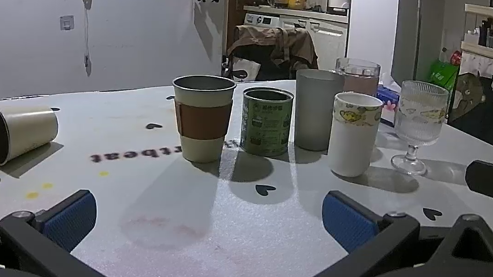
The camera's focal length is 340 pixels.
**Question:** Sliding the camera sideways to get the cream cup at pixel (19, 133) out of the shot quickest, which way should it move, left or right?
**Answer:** right

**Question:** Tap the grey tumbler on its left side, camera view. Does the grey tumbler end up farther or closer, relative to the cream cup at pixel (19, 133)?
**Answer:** farther

